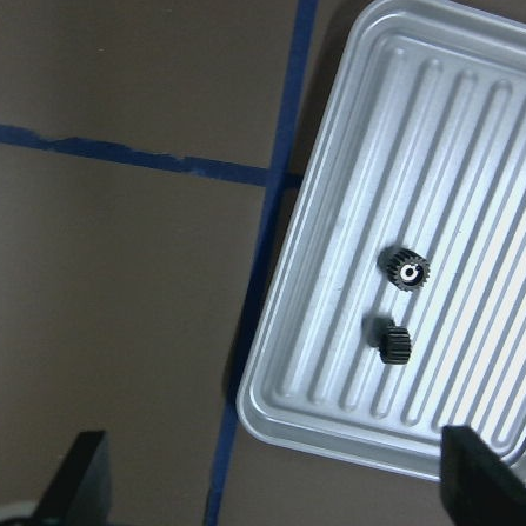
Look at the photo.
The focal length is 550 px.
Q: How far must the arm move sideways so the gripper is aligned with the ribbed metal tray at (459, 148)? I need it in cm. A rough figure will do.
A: Right: 11 centimetres.
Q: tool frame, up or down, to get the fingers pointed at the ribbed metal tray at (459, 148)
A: Up.
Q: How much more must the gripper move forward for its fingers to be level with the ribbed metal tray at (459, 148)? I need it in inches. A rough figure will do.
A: Approximately 6 inches.
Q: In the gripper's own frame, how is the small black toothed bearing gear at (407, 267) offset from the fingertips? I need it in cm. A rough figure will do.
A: Right: 9 centimetres, up: 3 centimetres, forward: 15 centimetres.
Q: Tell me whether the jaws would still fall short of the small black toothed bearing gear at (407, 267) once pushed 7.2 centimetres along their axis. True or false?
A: True.
